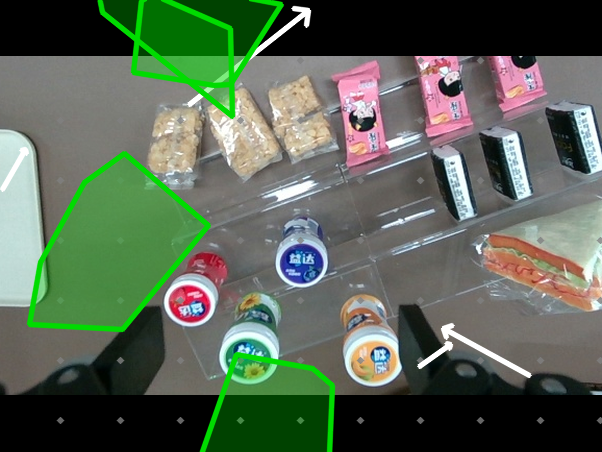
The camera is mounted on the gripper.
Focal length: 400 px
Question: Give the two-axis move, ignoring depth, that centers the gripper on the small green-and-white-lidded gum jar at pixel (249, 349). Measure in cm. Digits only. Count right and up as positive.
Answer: -4.6, -13.6

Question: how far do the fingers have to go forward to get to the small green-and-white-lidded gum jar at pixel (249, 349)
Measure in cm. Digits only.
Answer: 19.5

